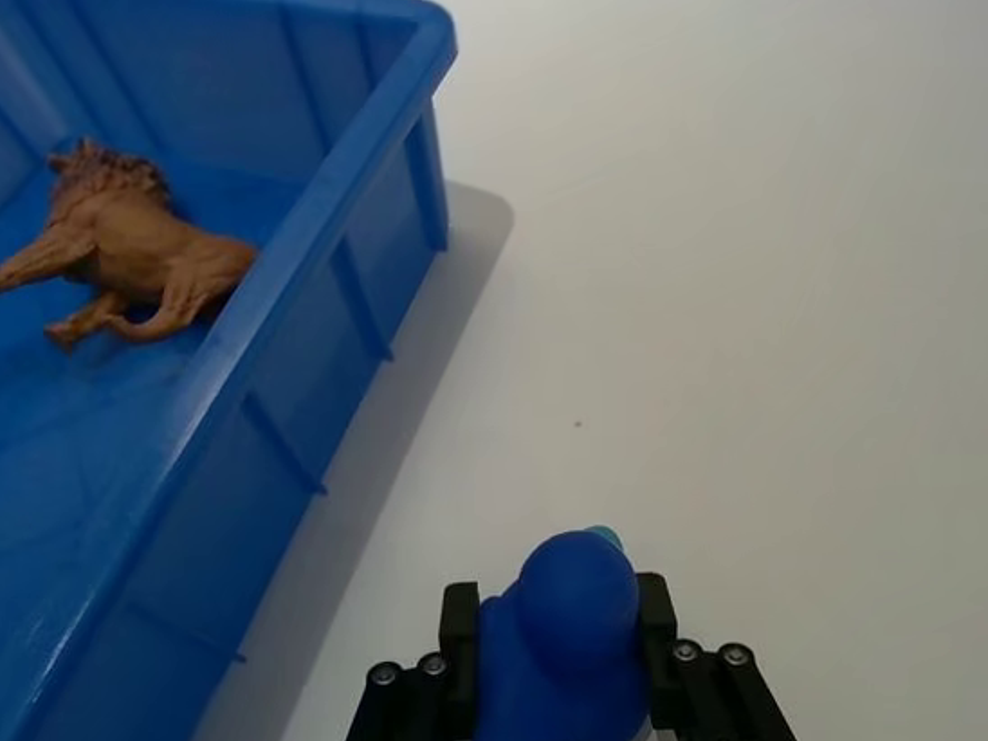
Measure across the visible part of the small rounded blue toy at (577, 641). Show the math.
True size ≈ 3.5 cm
Edge pixels: (478, 650), (638, 636)
Size in the image = √((638 - 478)² + (650 - 636)²) = 161 px
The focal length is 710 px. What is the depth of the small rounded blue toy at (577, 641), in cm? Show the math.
Depth = focal length · true size / size in the image = 710 · 3.5 / 161 = 15.4 cm
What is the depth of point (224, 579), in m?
0.162
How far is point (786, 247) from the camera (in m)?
0.242
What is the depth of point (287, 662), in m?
0.176
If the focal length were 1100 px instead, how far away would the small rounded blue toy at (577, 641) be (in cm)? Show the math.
Depth = focal length · true size / size in the image = 1100 · 3.5 / 161 = 23.9 cm
